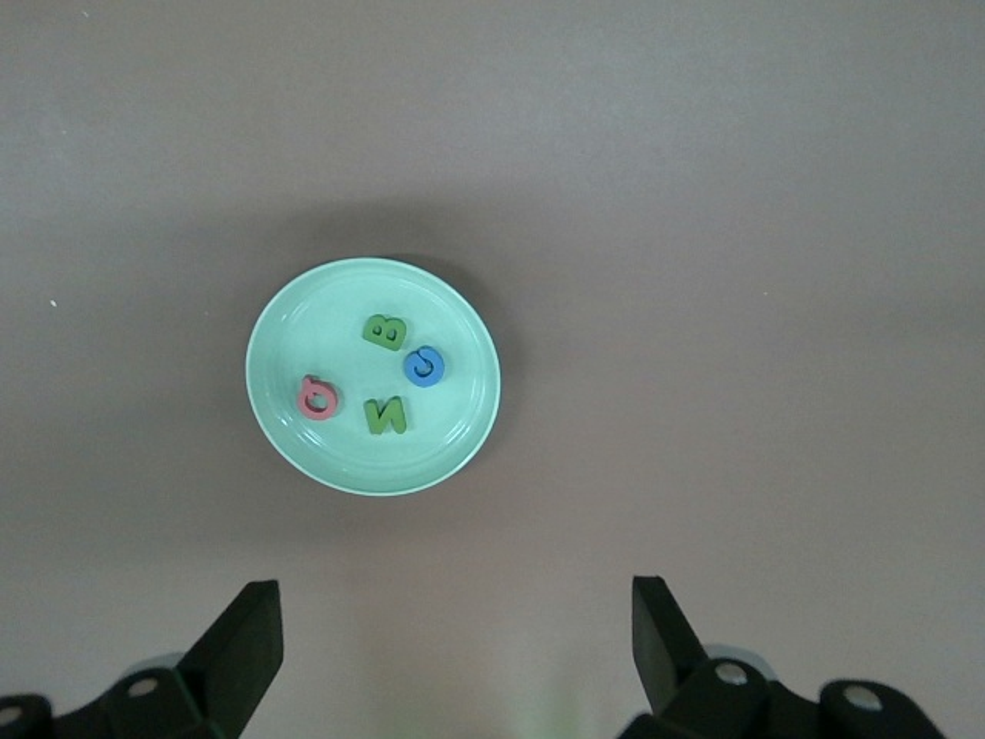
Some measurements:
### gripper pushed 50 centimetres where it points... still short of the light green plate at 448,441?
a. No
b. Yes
a.

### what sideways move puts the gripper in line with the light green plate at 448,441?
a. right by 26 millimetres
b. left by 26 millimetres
b.

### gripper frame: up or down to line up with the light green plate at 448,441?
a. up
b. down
b.

